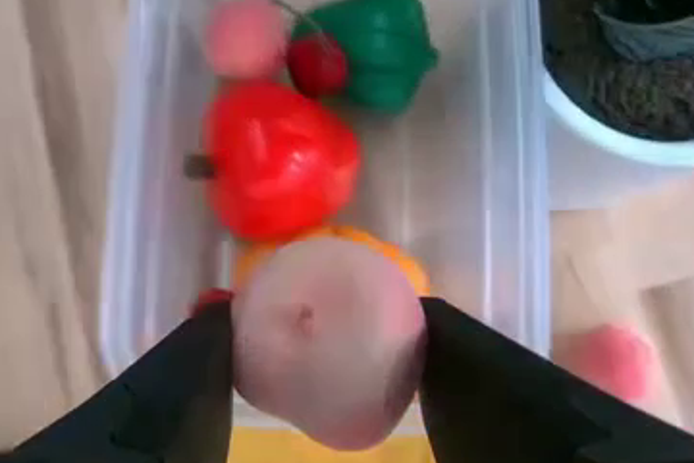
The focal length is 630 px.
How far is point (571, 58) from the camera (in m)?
0.200
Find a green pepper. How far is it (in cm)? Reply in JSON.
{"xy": [386, 41], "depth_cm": 23.1}
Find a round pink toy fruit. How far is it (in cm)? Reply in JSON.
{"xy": [328, 340], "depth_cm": 9.4}
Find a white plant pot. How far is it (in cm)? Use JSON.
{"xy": [666, 132], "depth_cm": 19.5}
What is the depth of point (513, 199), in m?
0.183
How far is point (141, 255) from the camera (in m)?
0.183
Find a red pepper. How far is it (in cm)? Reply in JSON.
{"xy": [278, 159], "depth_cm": 21.2}
